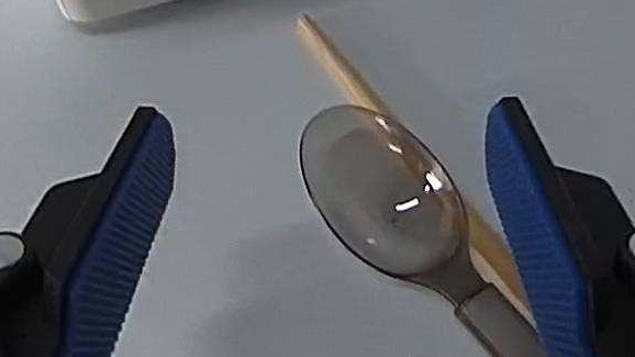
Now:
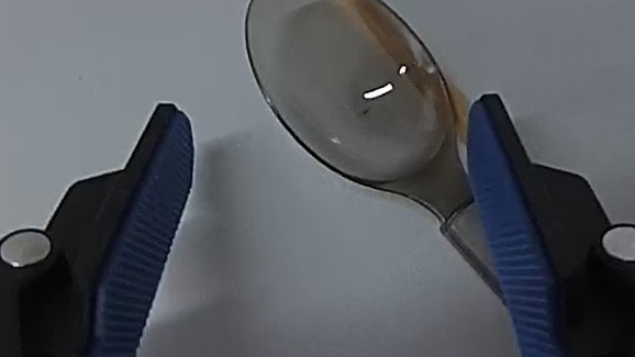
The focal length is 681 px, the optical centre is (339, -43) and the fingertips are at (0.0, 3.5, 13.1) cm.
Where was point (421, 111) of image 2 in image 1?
[441, 220]
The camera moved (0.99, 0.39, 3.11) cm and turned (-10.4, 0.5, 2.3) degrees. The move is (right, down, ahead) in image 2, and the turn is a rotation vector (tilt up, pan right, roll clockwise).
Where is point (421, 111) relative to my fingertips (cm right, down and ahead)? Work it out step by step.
Match in image 1: (441, 220)
Lens distortion: too large to triangulate
Depth by eye ≈ 14.6 cm
Right of the camera = (x − centre x) × depth / focal length = (421 − 339) × 14.6 / 681 = 1.8 cm
Down from the camera = (y − centre y) × depth / focal length = (111 − (-43)) × 14.6 / 681 = 3.3 cm
From the fingertips = (right, down, depth) − fingertips = (1.8, 3.3, 14.6) − (0.0, 3.5, 13.1) = (1.8, -0.2, 1.5) cm
If I closed now, would that point be between the fingertips? maybe
